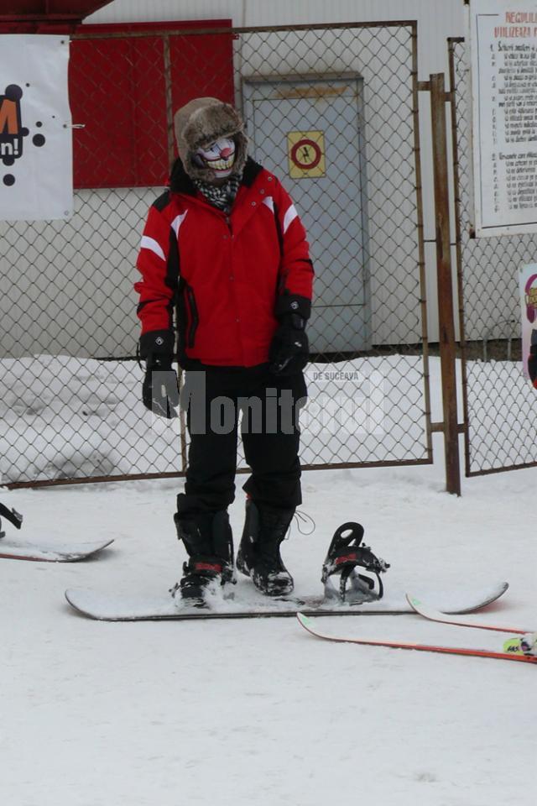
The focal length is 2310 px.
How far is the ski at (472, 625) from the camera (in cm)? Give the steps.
Edge pixels: (406, 600), (527, 635)
True size: about 38.4 cm
Size in pixels = sqrt((527 - 406)^2 + (635 - 600)^2) = 126 px
Depth = focal length * true size / size in pixels = 2310 * 38.4 / 126 = 704.0 cm
